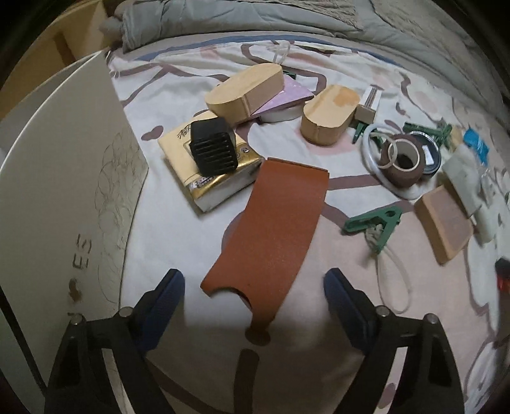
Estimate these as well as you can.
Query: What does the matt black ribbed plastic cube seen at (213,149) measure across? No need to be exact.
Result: 3 centimeters
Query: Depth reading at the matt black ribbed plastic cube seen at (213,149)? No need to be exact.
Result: 11 centimeters
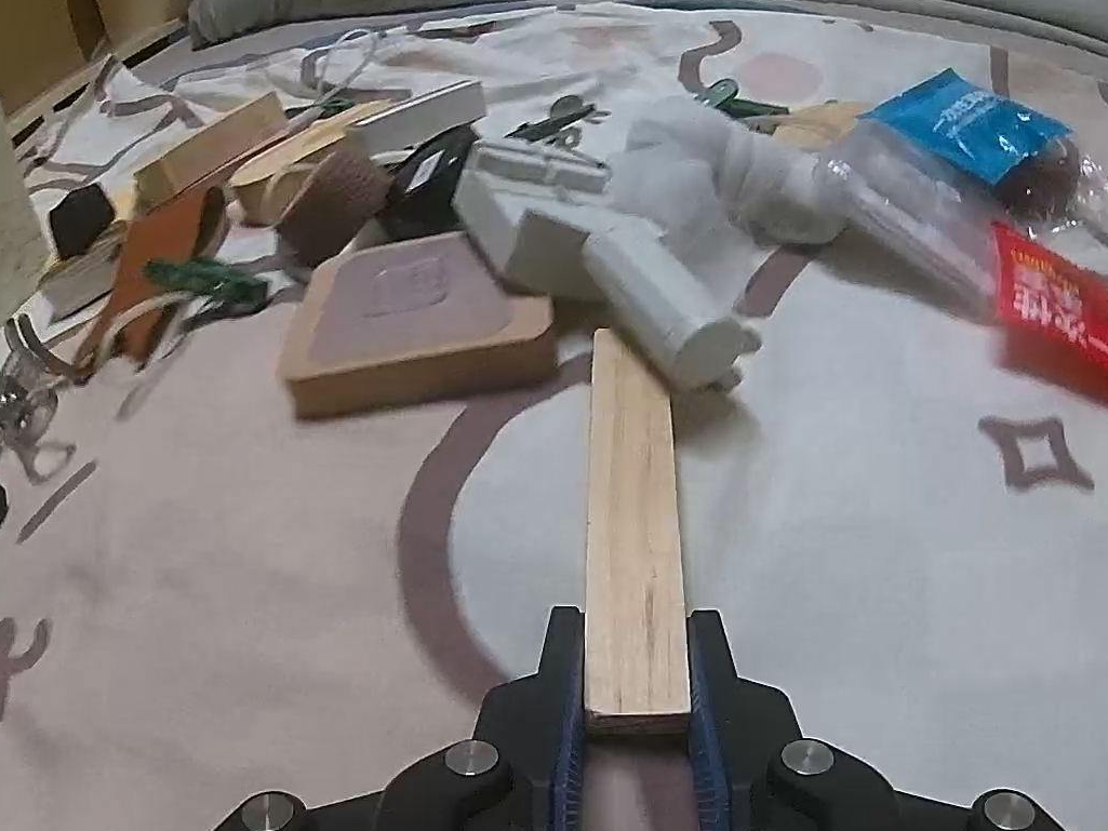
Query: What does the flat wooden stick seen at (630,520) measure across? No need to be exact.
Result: 2 centimeters
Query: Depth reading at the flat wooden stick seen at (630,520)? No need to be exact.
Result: 13 centimeters
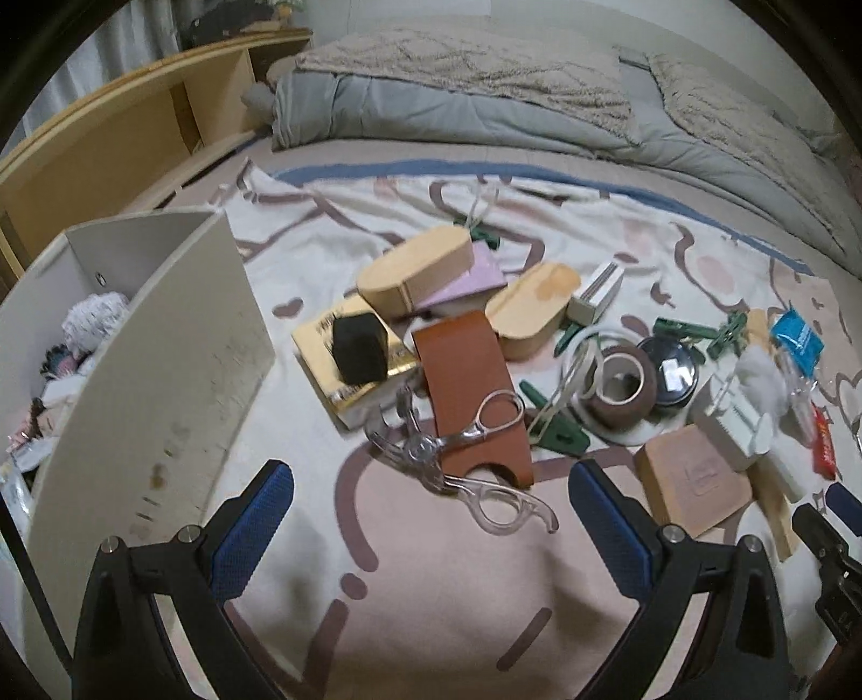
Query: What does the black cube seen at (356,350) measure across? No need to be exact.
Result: 3 centimeters
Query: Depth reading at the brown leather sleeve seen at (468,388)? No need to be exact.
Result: 17 centimeters
